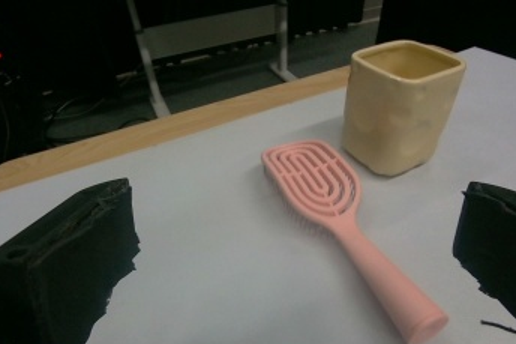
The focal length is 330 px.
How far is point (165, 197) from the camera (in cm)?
33.8
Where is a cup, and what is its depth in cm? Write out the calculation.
Position in the image: (410, 69)
Endpoints: (372, 170), (415, 42)
Apparent size = √((415 - 372)² + (170 - 42)²) = 135 px
Actual size ≈ 13.8 cm
Distance from the camera = focal length × actual size / apparent size = 330 × 13.8 / 135 = 33.7 cm
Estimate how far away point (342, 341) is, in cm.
22.4
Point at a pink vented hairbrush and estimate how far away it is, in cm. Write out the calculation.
Position in the image: (315, 178)
Endpoints: (285, 144), (440, 328)
Apparent size = √((440 - 285)² + (328 - 144)²) = 241 px
Actual size ≈ 21.3 cm
Distance from the camera = focal length × actual size / apparent size = 330 × 21.3 / 241 = 29.2 cm
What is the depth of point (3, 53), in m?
1.51
